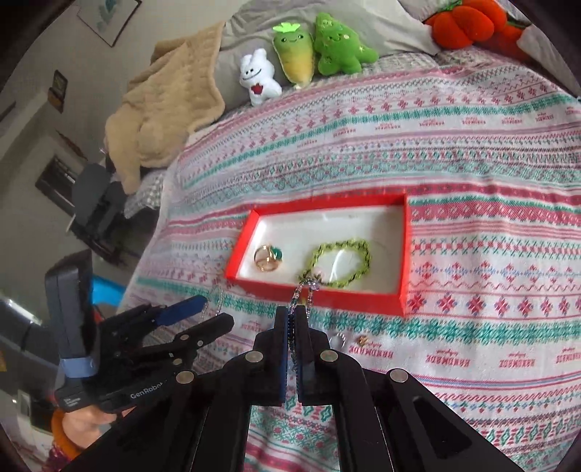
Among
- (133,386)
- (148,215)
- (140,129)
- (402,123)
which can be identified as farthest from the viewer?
(148,215)

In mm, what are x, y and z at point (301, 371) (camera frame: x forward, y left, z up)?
(75, -4, -43)

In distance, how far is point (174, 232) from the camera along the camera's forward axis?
431mm

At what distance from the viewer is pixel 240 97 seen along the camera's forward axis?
2.041 feet

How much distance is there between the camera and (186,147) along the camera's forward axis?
60.9 cm

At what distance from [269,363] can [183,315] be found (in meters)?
0.164

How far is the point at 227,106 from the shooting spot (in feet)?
2.162

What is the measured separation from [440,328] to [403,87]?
0.373 metres

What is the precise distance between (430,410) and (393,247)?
14.5 cm

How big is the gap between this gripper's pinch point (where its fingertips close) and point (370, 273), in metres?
0.084

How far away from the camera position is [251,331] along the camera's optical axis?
254 millimetres

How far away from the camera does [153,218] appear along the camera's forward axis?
0.993 m

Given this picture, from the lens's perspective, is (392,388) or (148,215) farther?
(148,215)

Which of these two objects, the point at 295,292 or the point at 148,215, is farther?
the point at 148,215

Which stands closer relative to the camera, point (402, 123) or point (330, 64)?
point (402, 123)

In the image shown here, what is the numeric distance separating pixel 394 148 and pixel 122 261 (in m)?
2.205

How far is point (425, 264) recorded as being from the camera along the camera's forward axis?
183 millimetres

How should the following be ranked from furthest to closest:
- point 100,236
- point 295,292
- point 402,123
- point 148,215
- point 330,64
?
point 100,236
point 148,215
point 330,64
point 402,123
point 295,292

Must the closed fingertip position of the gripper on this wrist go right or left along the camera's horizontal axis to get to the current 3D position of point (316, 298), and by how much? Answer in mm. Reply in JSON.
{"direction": "right", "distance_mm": 21}

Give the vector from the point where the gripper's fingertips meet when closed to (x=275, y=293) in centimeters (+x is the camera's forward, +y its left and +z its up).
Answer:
(8.7, 1.6, 0.0)

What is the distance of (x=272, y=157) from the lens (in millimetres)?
392

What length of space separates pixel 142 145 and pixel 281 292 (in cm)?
105.9

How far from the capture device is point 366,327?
188 millimetres

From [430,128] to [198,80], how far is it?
81.1 cm

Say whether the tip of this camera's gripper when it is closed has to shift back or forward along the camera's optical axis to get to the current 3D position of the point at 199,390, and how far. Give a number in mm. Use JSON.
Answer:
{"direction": "back", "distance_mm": 64}

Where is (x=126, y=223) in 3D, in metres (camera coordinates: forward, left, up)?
(1.742, 1.602, 0.310)

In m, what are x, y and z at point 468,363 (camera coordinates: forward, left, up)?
(0.123, -0.144, -0.088)
